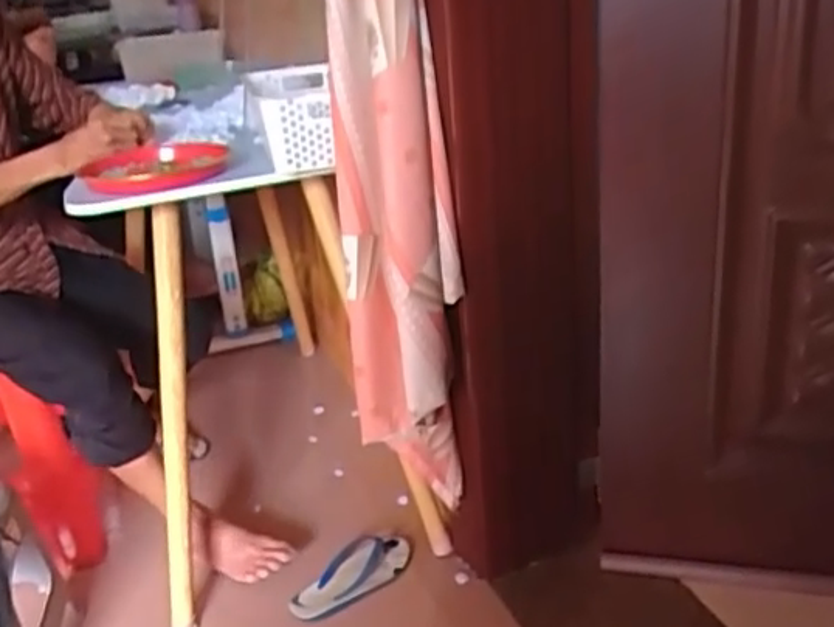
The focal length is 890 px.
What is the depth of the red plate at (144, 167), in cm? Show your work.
Opposite edges: (78, 176), (229, 149)
Physical size ≈ 23.1 cm
Size in pixels = √((229 - 78)² + (176 - 149)²) = 153 px
Distance = focal length · physical size / size in pixels = 890 · 23.1 / 153 = 134.4 cm
